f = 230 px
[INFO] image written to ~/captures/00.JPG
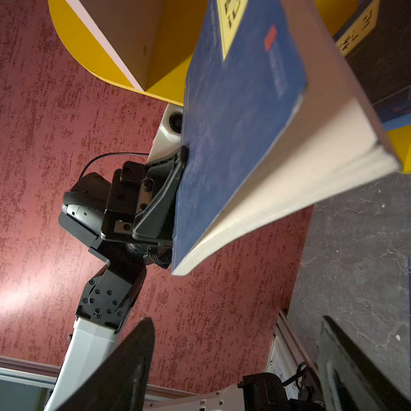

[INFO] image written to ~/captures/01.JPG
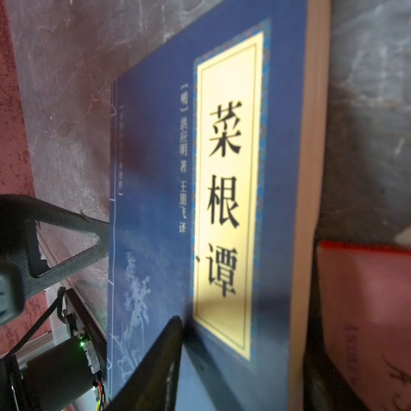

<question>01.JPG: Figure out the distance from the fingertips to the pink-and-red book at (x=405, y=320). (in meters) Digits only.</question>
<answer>0.061</answer>
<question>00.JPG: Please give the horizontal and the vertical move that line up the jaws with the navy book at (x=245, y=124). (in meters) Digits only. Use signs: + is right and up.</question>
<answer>[+0.006, +0.074]</answer>
